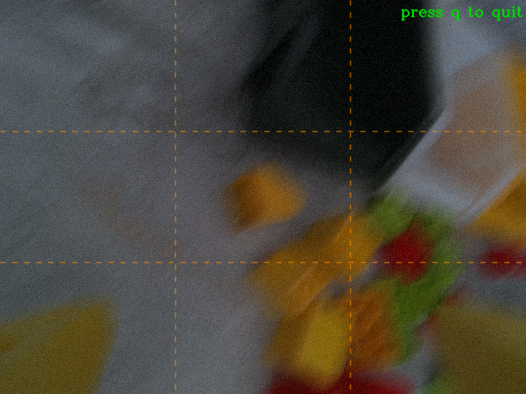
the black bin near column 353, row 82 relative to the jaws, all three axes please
right 7.7 cm, up 3.9 cm, forward 25.2 cm
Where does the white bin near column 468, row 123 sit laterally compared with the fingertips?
right 20.0 cm
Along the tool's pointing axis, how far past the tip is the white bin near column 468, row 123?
approx. 25.8 cm
